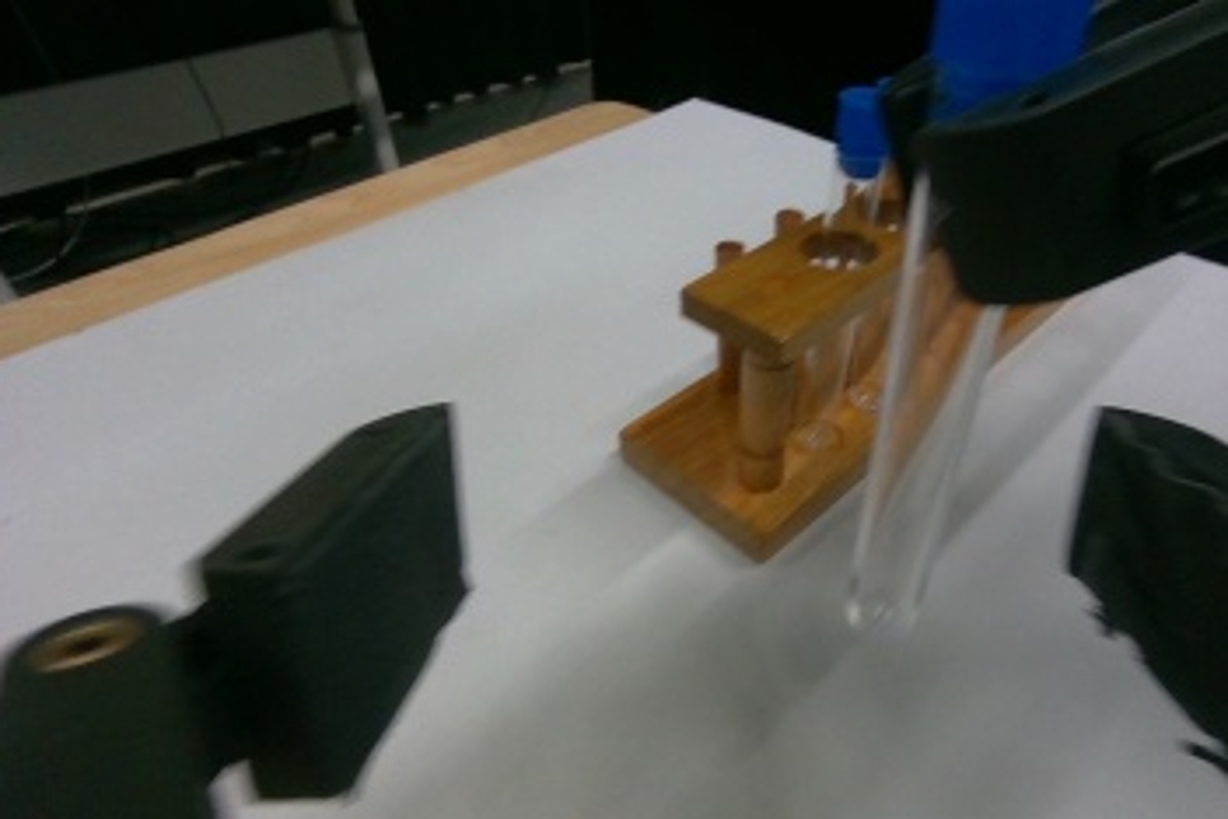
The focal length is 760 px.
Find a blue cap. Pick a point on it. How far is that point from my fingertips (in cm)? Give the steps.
Where the fingertips would meet: pixel (761, 472), depth ≈ 11.4 cm
Blue cap: pixel (1002, 40), depth ≈ 8.5 cm
Forward = object depth - fingertip depth = 8.5 - 11.4 = -2.9 cm
Right of the fingertips ≈ 2.5 cm
Down from the fingertips ≈ -5.0 cm
Distance = √(forward² + right² + down²) = √((-2.9)² + 2.5² + (-5.0)²) = 6.3 cm
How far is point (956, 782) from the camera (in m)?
0.189
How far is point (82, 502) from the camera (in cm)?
26.0
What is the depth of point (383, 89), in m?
2.089
